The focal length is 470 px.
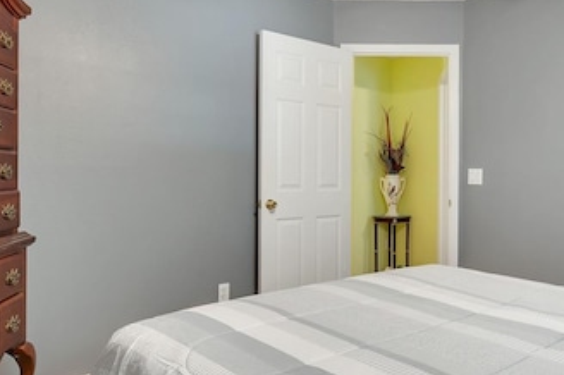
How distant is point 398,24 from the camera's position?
136 inches

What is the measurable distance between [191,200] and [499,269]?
214 cm

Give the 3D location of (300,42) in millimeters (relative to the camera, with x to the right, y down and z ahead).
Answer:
(149, -1012, 3284)

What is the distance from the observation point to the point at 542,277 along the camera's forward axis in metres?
2.88

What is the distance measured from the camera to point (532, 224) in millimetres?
2947

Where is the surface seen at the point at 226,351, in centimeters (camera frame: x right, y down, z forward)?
(-12, 40, 119)

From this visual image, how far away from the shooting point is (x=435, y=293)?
167 cm

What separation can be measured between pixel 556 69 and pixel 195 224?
2506mm

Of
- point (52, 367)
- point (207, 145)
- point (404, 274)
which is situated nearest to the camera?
point (404, 274)

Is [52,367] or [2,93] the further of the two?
[52,367]

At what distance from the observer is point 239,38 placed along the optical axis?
315 centimetres

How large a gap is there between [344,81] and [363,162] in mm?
1139

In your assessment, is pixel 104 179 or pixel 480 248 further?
pixel 480 248

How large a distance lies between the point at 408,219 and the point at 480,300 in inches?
107

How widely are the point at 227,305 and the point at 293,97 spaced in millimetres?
1981

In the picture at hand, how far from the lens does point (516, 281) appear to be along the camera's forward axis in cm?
182

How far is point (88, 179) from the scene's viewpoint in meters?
2.65

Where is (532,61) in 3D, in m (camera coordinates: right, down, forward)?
(1.69, -0.85, 2.93)

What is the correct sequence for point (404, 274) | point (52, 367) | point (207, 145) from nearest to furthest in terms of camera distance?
point (404, 274)
point (52, 367)
point (207, 145)

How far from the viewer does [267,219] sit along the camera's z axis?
3.21 metres

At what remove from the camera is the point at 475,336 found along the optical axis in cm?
121

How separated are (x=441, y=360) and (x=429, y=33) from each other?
2935 millimetres

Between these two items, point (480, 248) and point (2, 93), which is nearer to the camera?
point (2, 93)
